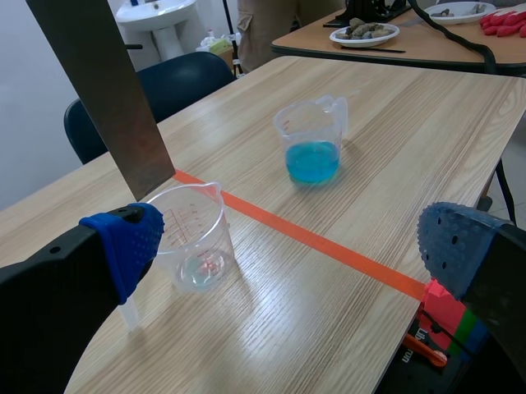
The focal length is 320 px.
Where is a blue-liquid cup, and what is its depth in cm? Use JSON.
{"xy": [306, 123], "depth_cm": 46.9}
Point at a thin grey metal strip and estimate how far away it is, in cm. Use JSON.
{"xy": [125, 115], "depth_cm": 23.3}
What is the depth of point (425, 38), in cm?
81.2
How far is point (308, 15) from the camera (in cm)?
118.6
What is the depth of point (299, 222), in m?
0.40
